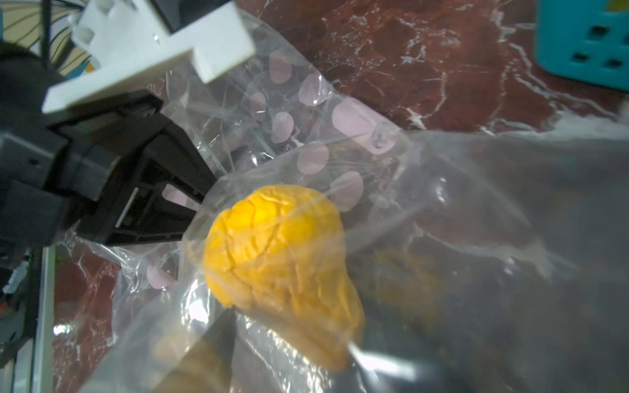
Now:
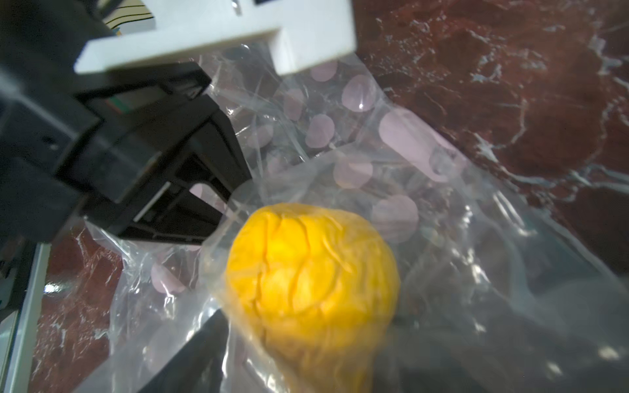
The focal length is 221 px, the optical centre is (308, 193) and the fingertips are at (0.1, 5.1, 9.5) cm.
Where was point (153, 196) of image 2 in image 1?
[127, 202]
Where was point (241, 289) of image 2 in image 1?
[218, 263]
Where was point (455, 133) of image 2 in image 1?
[392, 111]
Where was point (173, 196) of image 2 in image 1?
[144, 200]
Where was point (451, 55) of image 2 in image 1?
[385, 42]
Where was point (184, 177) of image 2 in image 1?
[149, 180]
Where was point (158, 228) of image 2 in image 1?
[139, 230]
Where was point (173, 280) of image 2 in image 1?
[168, 279]
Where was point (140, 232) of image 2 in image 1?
[124, 237]
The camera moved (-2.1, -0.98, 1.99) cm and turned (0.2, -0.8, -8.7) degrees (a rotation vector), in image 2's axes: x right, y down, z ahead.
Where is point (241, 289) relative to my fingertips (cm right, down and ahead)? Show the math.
In image 1: (218, 263)
Lens distortion: small
With the camera's turn undone = (218, 263) rotated by (-0.2, 0.8, 8.7) degrees = (212, 249)
Parallax in y = 249 − 289 = -40 px
Pixels from centre = 249 − 193 = 56 px
Depth = (focal length × move down − pixels from centre × move ahead) / parallax = (221 × (-0.98) − 56 × 1.99) / (-40) = (-216.58 − 111.44) / (-40) = -328.02 / (-40) = 8.2 cm
Right of the camera ≈ -2.5 cm
Down from the camera ≈ 3.3 cm
From the fingertips = (right, down, depth) − fingertips = (-2.5, 3.3, 8.2) − (0.1, 5.1, 9.5) = (-2.6, -1.8, -1.3) cm
Between the fingers? no
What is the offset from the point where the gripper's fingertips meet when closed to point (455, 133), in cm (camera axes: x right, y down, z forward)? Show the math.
In image 1: (392, 111)
Lens distortion: small
With the camera's turn undone = (392, 111) rotated by (-0.2, 0.8, 8.7) degrees = (407, 125)
Parallax in x = 407 − 455 = -48 px
Pixels from centre = 407 − 308 = 99 px
Depth = (focal length × move right − pixels from centre × move ahead) / parallax = (221 × (-2.1) − 99 × 1.99) / (-48) = (-464.1 − 197.01) / (-48) = -661.11 / (-48) = 13.8 cm
Right of the camera ≈ 9.2 cm
Down from the camera ≈ -3.5 cm
From the fingertips = (right, down, depth) − fingertips = (9.2, -3.5, 13.8) − (0.1, 5.1, 9.5) = (9.1, -8.6, 4.3) cm
Between the fingers? no
